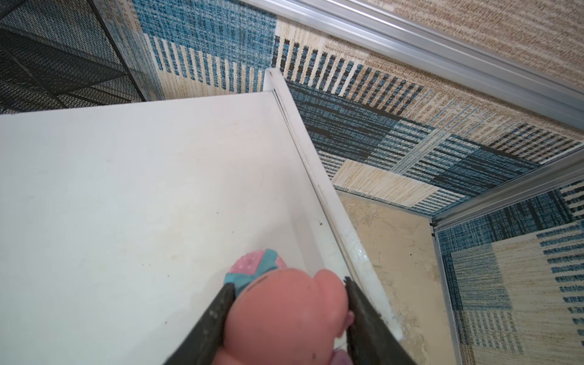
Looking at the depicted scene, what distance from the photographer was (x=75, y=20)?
334mm

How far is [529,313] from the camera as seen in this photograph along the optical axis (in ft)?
1.285

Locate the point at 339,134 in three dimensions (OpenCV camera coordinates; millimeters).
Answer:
(109, -91, 440)

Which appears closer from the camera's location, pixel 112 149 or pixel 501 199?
pixel 112 149

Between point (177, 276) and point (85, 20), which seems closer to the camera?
point (177, 276)

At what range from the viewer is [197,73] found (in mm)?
382

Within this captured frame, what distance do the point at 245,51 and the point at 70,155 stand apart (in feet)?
0.913

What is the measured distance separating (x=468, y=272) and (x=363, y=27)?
601 mm

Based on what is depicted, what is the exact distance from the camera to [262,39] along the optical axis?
1.030 feet

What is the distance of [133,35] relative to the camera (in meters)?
0.344

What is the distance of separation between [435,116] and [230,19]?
1.209 ft

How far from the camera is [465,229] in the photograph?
55.1cm

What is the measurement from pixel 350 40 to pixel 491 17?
16.8cm

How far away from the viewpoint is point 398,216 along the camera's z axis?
57.8 centimetres

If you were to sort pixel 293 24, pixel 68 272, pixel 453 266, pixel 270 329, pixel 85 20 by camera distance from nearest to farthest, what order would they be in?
pixel 270 329, pixel 68 272, pixel 293 24, pixel 85 20, pixel 453 266

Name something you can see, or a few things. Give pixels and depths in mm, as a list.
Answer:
- pink toy [284,318]: 67 mm

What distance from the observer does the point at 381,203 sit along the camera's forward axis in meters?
0.585

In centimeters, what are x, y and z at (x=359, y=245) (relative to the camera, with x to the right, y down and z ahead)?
(4.2, 3.6, 12.2)
